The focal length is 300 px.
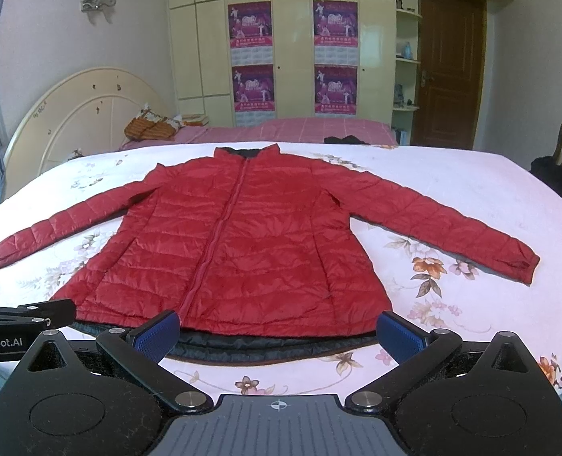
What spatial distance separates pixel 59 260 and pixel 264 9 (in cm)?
251.7

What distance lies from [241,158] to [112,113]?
1.485m

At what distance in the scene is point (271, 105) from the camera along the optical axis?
2563 mm

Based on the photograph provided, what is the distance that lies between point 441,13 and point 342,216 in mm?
3067

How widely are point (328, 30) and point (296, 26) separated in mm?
276

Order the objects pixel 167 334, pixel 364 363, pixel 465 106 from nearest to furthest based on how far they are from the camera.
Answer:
pixel 167 334, pixel 364 363, pixel 465 106

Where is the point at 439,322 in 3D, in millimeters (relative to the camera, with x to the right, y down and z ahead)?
(199, 117, 325)

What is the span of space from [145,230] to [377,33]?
2.544 metres

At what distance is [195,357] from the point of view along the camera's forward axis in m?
0.291

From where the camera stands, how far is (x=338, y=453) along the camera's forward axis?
0.137 feet

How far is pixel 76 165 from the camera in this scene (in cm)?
88.8

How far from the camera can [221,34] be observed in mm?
2203

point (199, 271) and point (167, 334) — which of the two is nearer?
point (167, 334)

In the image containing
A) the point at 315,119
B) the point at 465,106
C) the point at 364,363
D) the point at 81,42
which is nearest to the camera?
the point at 364,363

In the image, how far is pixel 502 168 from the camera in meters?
0.752

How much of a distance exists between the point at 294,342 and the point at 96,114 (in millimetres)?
1877

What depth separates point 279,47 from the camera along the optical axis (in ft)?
7.419

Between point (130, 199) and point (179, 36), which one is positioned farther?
point (179, 36)

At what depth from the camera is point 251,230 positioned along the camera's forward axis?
49.0 centimetres

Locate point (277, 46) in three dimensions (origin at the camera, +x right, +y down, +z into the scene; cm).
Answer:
(-3.1, -157.3, 225.4)

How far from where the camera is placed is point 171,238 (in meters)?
0.473

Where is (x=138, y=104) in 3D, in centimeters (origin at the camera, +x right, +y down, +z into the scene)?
(-106.5, -93.4, 193.7)

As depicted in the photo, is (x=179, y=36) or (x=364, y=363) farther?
(x=179, y=36)
